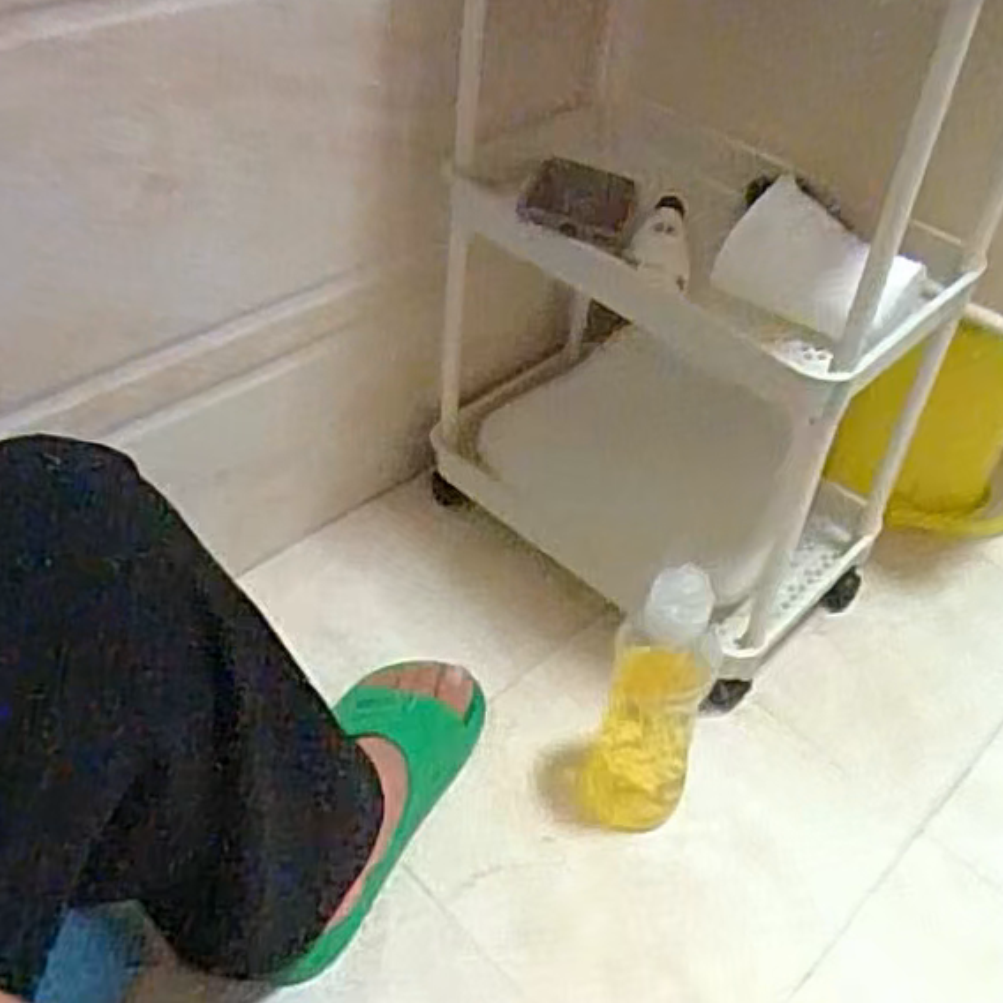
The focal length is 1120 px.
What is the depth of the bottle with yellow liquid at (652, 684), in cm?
78.0
